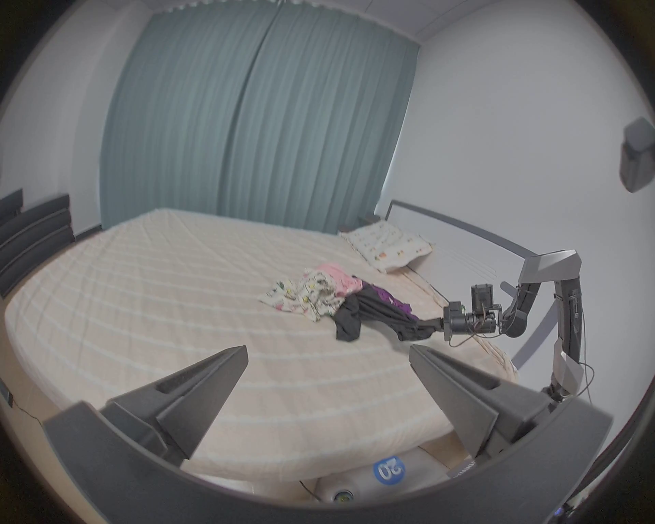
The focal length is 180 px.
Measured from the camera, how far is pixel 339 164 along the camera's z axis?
161.7 centimetres

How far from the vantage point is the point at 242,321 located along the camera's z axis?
466mm

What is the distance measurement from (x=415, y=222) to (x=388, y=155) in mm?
940

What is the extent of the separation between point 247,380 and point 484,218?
117.2 cm

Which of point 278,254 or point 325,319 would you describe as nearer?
point 325,319

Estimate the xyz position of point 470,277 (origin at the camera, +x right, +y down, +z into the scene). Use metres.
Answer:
(0.739, 0.080, 0.751)

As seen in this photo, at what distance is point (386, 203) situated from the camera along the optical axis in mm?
1698

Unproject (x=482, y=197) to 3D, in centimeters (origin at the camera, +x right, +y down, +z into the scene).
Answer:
(83.8, -34.6, 72.9)

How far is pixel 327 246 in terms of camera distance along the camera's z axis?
127.0 cm

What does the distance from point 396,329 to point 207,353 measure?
50.6cm

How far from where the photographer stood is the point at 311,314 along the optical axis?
557 millimetres

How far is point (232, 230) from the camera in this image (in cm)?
108.5

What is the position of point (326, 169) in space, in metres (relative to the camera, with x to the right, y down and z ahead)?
(0.002, -0.912, 1.618)

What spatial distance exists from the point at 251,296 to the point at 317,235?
937 mm

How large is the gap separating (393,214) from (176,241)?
1597 mm

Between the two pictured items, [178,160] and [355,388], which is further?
[178,160]

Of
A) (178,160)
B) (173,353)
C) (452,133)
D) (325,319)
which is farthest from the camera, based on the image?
(178,160)

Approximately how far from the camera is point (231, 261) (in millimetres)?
737

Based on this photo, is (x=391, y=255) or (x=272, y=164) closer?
(x=391, y=255)

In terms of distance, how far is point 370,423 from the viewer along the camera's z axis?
29.1cm

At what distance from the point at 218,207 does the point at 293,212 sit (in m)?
0.761

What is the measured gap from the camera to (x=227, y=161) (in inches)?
54.73

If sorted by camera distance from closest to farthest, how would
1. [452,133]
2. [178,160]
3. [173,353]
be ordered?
[173,353] < [452,133] < [178,160]
